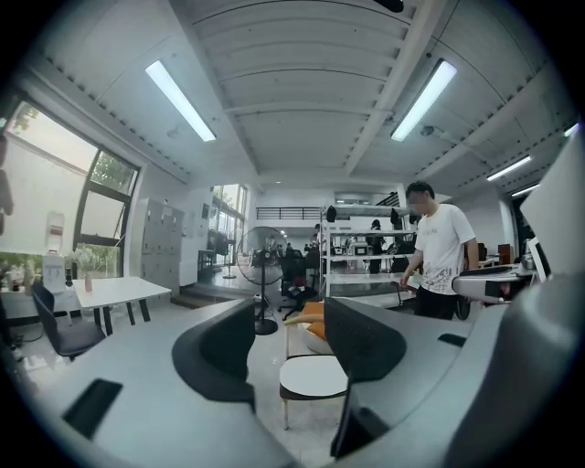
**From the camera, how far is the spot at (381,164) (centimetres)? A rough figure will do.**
approximately 265 centimetres

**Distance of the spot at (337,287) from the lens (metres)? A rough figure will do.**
approximately 2.96 metres

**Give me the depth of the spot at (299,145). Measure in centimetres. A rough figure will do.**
approximately 231 centimetres

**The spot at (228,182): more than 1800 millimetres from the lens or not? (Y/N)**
Y

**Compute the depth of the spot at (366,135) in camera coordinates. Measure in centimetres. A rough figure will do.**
approximately 176 centimetres

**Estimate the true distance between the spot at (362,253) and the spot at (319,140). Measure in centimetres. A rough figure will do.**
approximately 216 centimetres

